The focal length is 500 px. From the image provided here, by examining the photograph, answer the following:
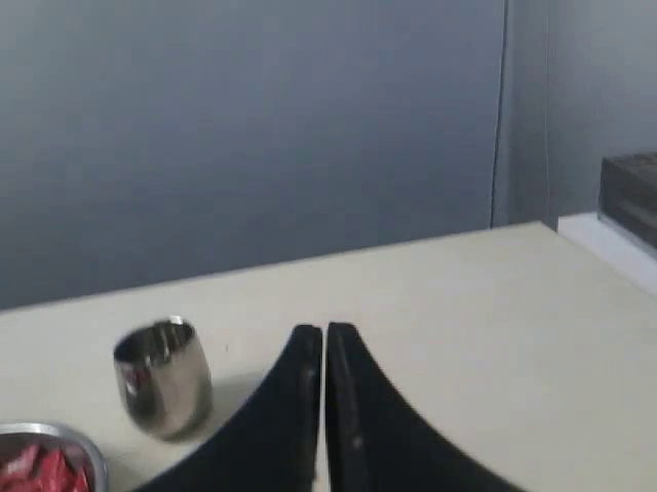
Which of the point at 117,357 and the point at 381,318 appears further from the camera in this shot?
the point at 381,318

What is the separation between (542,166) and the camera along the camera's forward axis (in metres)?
0.966

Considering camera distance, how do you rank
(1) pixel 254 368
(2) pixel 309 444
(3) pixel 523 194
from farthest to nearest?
(3) pixel 523 194 > (1) pixel 254 368 > (2) pixel 309 444

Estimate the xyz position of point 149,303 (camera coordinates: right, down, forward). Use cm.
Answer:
(-22.2, 10.0, 63.5)

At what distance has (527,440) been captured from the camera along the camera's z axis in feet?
1.231

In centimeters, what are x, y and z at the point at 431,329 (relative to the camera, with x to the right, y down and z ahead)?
(10.6, 10.7, 51.5)

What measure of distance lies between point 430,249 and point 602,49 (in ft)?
1.391

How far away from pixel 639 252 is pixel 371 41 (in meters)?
0.494

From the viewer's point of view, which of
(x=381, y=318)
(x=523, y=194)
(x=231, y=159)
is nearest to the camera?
(x=381, y=318)

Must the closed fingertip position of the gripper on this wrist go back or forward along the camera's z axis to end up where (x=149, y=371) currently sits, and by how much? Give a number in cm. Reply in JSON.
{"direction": "forward", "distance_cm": 27.7}

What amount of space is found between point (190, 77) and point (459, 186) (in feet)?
1.729

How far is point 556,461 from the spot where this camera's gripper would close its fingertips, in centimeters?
31.5

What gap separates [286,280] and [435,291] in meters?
0.188

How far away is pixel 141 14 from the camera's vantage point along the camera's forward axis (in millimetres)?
735

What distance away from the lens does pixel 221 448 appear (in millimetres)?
68

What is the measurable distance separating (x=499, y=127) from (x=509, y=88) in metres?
0.071

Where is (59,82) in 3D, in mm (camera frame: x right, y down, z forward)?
(-393, -208, 749)

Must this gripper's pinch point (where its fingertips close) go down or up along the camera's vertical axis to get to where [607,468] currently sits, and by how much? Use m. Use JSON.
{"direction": "down", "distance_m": 0.134}

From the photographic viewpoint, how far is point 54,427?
404mm

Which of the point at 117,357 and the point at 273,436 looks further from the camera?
the point at 117,357

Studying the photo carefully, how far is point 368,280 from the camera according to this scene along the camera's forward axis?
2.044 feet

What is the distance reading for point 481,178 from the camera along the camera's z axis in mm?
981

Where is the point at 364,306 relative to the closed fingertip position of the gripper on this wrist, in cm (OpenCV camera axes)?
(4.3, 6.1, 44.8)

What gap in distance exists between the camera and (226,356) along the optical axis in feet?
1.689

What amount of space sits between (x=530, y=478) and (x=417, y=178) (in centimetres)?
65.5

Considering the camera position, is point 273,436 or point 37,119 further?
point 37,119

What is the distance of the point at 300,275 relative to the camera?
658 millimetres
